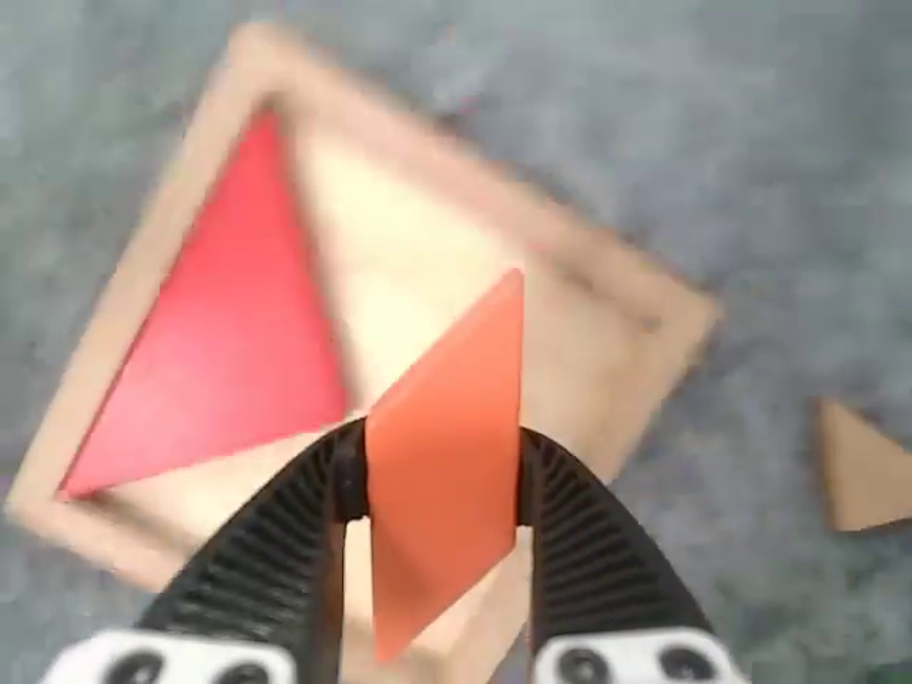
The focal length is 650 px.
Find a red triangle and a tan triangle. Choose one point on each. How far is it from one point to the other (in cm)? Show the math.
Red triangle: pixel (227, 327), depth ~ 15.2 cm
Tan triangle: pixel (861, 465), depth ~ 15.6 cm
Gap in the image plane ~ 15.5 cm
Depth gap = 15.6 - 15.2 = 0.4 cm
Straight-line distance = sqrt(gap in the image plane**2 + depth gap**2) = sqrt(15.5**2 + 0.4**2) = 15.5 cm
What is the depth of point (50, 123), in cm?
14.6
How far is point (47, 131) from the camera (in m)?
0.146
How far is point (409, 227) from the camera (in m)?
0.152
